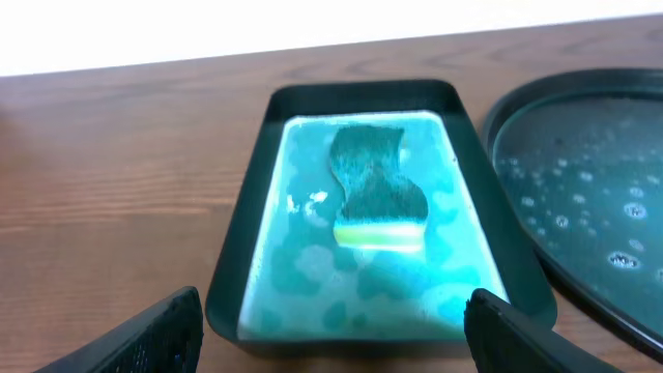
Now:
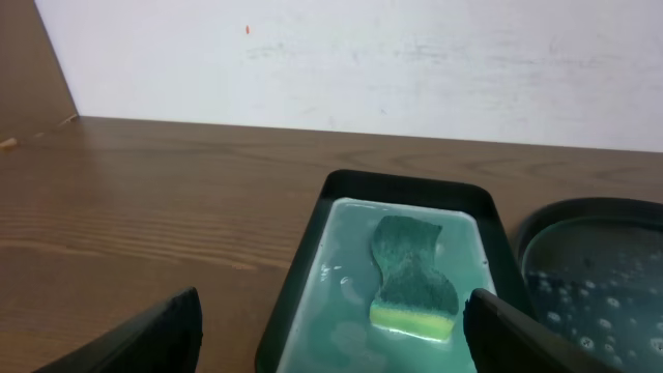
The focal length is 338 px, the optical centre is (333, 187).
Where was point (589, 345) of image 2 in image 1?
[564, 223]
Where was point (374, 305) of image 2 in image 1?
[337, 224]
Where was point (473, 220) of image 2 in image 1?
[438, 116]
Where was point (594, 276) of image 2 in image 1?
[566, 153]
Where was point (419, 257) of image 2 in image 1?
[381, 165]
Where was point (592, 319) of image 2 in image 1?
[566, 197]
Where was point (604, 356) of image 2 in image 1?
[579, 231]
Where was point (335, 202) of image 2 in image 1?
[286, 124]
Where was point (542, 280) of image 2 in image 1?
[514, 167]
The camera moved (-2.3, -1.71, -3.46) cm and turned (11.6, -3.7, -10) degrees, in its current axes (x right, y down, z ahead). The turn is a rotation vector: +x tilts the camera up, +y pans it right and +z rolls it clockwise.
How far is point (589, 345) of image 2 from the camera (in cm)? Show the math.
In image 1: (564, 223)
Lens distortion: small
Without the rotation = (564, 223) rotated by (-11.6, 3.7, 10) degrees = (595, 345)
Shift in x = 595 - 589 = 6 px, too small to triangulate
Depth: about 25.9 cm
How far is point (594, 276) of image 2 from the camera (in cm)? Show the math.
In image 1: (566, 153)
Lens distortion: small
Without the rotation = (566, 153) rotated by (-11.6, 3.7, 10) degrees = (599, 267)
Shift in y = 267 - 276 = -9 px, too small to triangulate
Depth: about 32.0 cm
